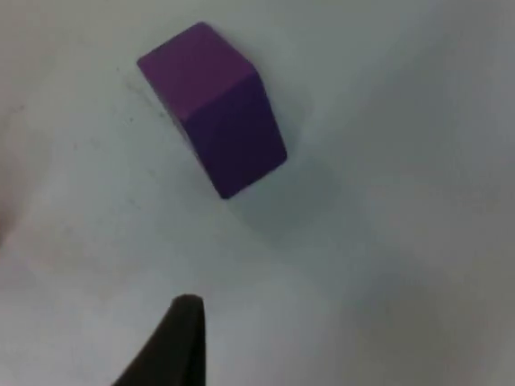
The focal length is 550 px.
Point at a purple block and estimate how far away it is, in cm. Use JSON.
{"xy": [214, 108], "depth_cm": 16.9}
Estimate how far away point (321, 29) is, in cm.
20.7
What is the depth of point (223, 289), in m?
0.199
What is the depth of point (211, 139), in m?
0.177
